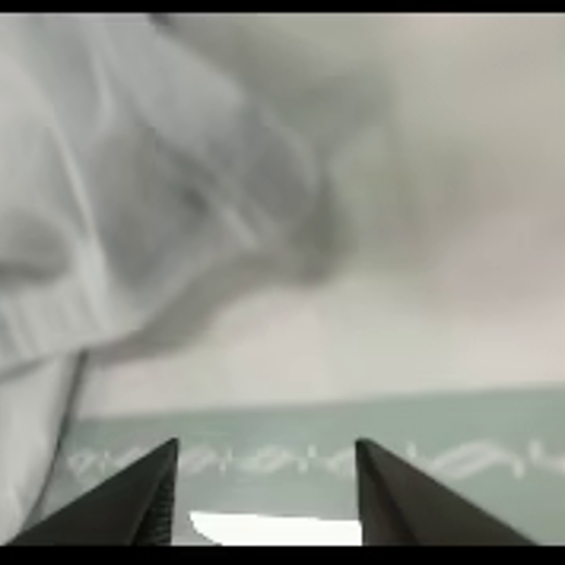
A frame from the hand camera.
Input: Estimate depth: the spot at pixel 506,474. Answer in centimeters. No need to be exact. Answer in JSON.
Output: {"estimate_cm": 20}
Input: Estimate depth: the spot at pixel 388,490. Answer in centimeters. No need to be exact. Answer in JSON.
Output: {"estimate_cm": 16}
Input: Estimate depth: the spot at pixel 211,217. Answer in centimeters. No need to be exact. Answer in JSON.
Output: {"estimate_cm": 22}
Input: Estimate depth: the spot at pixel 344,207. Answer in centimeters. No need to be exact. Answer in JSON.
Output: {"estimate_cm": 20}
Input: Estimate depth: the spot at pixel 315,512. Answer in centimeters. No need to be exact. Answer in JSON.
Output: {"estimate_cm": 24}
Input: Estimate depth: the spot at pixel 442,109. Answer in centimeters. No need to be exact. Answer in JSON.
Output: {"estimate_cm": 17}
